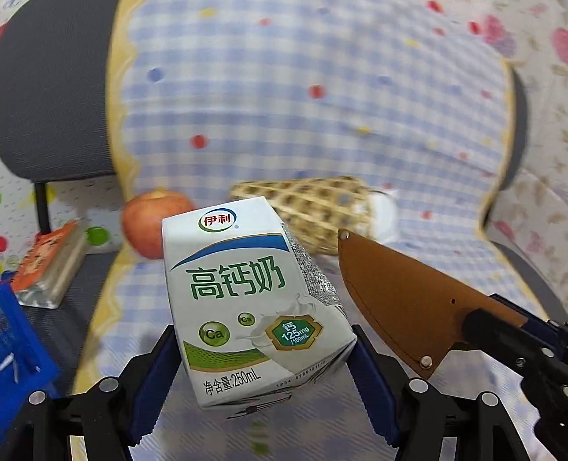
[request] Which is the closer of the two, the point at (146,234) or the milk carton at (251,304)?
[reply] milk carton at (251,304)
